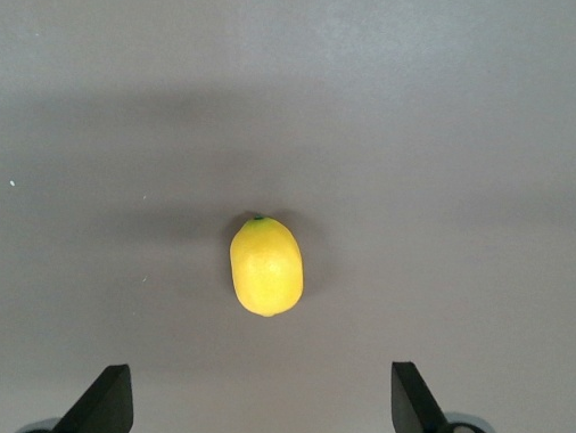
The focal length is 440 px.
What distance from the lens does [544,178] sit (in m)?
0.395

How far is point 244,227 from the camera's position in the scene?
0.382 metres

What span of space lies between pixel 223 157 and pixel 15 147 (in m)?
0.184

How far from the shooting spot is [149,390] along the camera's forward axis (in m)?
0.469

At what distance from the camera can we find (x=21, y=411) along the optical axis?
479 mm

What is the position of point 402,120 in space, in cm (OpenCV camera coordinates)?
(9.9, -8.3, 37.8)

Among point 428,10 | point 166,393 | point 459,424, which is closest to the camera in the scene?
point 459,424

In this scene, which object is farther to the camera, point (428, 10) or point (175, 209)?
point (175, 209)

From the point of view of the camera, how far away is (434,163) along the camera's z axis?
1.280 feet

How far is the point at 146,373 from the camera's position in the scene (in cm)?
46.2

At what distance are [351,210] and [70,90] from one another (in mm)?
265

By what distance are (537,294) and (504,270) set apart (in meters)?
0.046

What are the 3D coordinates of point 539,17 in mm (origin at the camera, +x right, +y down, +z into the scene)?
(204, -161, 351)

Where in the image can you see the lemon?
(266, 267)

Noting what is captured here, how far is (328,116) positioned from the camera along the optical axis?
37.7 cm

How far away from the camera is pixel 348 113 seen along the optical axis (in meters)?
0.376

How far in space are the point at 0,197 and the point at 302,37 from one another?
1.005ft

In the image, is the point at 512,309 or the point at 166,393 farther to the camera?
the point at 166,393
